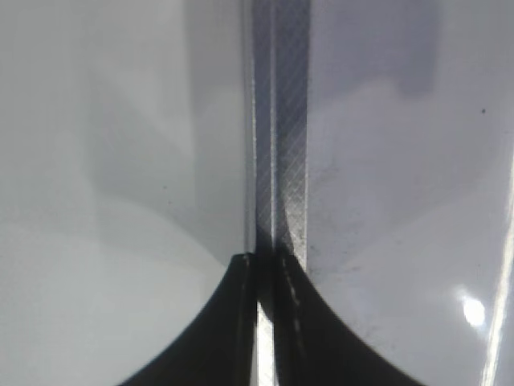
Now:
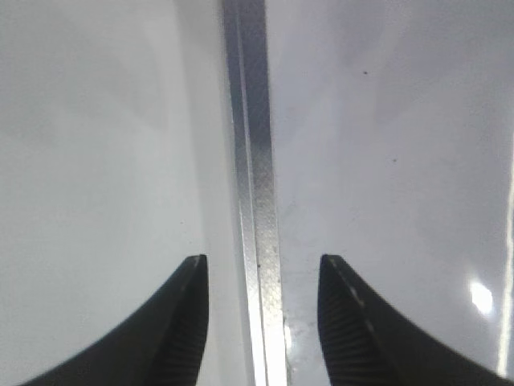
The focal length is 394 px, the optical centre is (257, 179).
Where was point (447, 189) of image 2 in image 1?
out of view
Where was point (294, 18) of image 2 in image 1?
out of view
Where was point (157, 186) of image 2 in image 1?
[132, 128]
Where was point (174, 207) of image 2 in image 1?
[157, 161]
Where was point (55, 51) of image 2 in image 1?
out of view
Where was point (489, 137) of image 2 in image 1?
out of view
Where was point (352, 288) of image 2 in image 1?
on the gripper
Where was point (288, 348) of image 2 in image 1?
hidden
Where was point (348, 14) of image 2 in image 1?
out of view
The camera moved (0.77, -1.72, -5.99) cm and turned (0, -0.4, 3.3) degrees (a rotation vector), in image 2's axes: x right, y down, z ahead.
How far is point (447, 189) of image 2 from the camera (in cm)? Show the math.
Same point in image 1: out of view, so can't triangulate
Depth: about 19.9 cm
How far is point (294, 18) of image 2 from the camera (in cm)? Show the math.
Same point in image 1: out of view, so can't triangulate
Depth: about 16.4 cm
